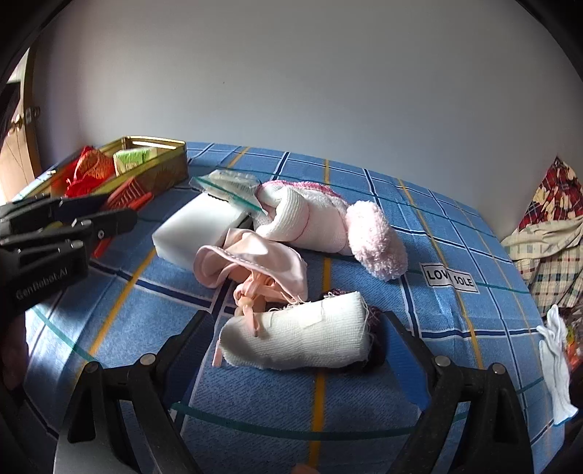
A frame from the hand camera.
Give an estimate of the distance between the point at (392, 379) and the plain white wall at (310, 80). Report lengths in cm. Round it. Answer in JSON.
Answer: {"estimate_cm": 44}
Would you say the bed at (419, 226) or the point at (288, 270) is farther from the camera? Answer in JSON.
Answer: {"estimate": "bed at (419, 226)"}
Determine whether the plain white wall at (310, 80) is positioned at a distance of less than 10 cm from the camera. Answer in JSON.
Answer: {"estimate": false}
Compared with the point at (335, 330), is the point at (392, 379) closer to the camera? Answer in JSON.
Answer: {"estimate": false}
How far off is the point at (423, 110) from whoever took this picture? Report lengths in cm. Round it. Answer in JSON.
Answer: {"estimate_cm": 32}
What's the camera depth reading for the point at (271, 135)? Report lengths in cm. Round it. Answer in JSON.
Answer: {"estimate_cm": 40}
i need the depth for the point at (284, 397)
Report lengths in cm. Round it. Answer in JSON.
Answer: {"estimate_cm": 11}
How much is the distance from the bed at (419, 226) to the point at (423, 110)? Report lengths in cm. Round it. Answer in JSON.
Answer: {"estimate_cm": 25}
